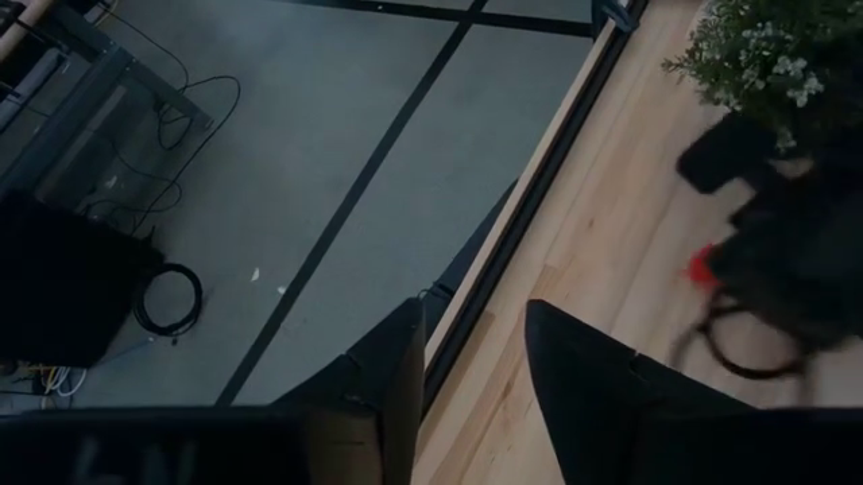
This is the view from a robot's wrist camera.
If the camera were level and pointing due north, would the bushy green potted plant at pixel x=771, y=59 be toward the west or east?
east

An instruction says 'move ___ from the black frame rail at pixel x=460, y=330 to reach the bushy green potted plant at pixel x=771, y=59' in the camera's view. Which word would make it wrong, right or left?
left

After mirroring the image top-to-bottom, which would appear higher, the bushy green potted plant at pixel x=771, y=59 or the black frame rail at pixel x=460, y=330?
the black frame rail

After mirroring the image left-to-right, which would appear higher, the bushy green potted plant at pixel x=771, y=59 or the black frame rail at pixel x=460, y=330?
the bushy green potted plant

